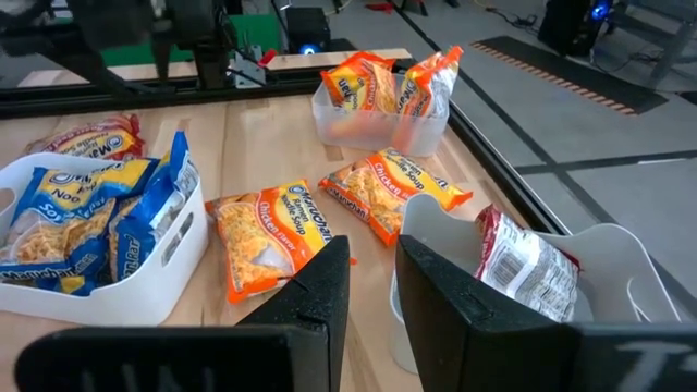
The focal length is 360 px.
Along the approach axis only, how far from the fingertips to the dark red Maruchan packet at x=526, y=268 (m)? Roughly is fine. 0.15
If I'm the end effector, what's the offset to the white bin at x=136, y=301 from my fingertips (m)? Roughly is fine. Count right and down and forward as positive. [-0.17, 0.12, 0.13]
How far must you still advance to be level with the blue packet at x=66, y=205 (m)? Roughly is fine. 0.19
What is the vertical displacement of the dark red Maruchan packet at x=526, y=268 from the gripper axis in the gripper's frame (m)? Roughly is fine. Count down as positive. 0.10
